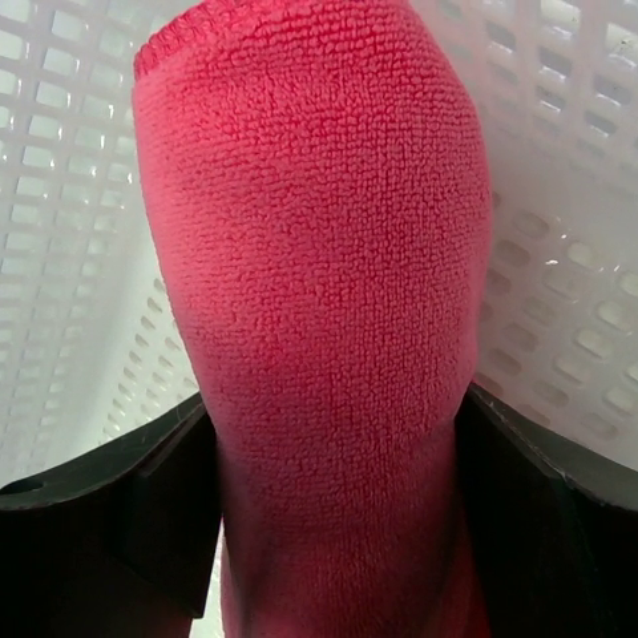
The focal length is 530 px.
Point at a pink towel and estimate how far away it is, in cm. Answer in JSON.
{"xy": [313, 156], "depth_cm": 8.2}
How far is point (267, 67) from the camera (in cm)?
8.0
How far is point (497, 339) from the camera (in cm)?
15.9
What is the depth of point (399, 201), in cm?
8.7
